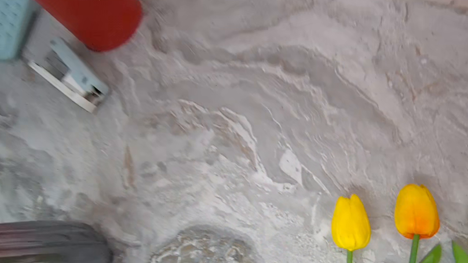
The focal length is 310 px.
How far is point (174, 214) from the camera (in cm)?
32.3
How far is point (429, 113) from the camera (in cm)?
30.4
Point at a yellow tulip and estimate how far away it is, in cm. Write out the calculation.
Position in the image: (418, 220)
Endpoints: (417, 185), (417, 234)
Apparent span = 234 - 185 = 49 px
Physical span ≈ 3.9 cm
Distance from the camera = focal length · physical span / apparent span = 310 · 3.9 / 49 = 24.7 cm
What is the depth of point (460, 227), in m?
0.271
